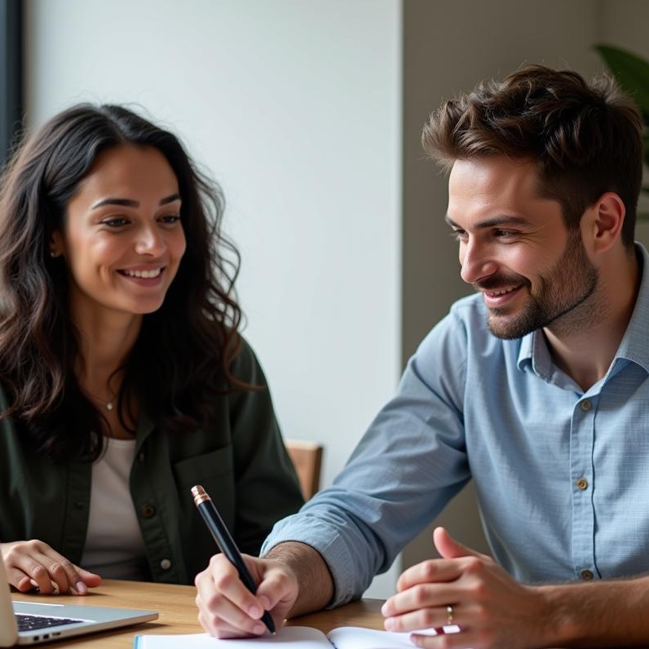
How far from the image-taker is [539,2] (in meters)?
3.39

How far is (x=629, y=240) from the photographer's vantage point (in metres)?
1.82

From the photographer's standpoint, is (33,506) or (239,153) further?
(239,153)

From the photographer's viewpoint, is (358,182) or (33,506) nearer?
(33,506)

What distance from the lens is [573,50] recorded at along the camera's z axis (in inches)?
140

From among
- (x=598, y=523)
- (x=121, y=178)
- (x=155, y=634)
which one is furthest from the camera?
(x=121, y=178)

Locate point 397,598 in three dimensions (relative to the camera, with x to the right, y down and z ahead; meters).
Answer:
(0.08, 0.29, 1.28)

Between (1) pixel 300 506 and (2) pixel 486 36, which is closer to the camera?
(1) pixel 300 506

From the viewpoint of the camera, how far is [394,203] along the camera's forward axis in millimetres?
2942

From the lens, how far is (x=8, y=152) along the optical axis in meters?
3.33

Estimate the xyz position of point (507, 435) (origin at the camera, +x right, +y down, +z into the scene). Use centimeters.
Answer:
(28, 17, 181)

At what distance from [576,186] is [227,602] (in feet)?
2.64

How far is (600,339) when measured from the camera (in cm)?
177

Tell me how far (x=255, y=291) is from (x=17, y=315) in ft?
3.66

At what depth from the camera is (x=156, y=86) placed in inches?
130

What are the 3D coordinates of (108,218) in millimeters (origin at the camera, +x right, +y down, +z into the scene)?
(-384, -190, 2134)

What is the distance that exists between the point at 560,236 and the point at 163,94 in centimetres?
181

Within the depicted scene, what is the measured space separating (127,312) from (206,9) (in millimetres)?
1296

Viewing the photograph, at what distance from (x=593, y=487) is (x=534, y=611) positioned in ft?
1.64

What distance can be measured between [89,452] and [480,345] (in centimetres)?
69

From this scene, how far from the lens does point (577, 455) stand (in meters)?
1.72

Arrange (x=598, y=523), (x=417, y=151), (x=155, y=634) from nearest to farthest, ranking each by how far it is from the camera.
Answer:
(x=155, y=634) < (x=598, y=523) < (x=417, y=151)

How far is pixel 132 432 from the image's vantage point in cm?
212
